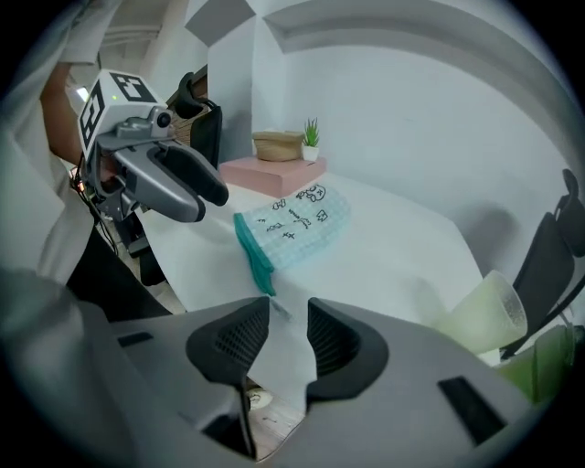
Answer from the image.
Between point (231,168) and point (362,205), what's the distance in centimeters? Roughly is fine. 38 centimeters.
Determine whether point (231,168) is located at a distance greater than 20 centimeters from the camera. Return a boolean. True
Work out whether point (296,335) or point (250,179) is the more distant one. Point (250,179).
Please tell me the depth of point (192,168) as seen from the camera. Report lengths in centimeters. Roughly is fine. 13 centimeters.
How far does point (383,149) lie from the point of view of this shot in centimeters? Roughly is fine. 43 centimeters.
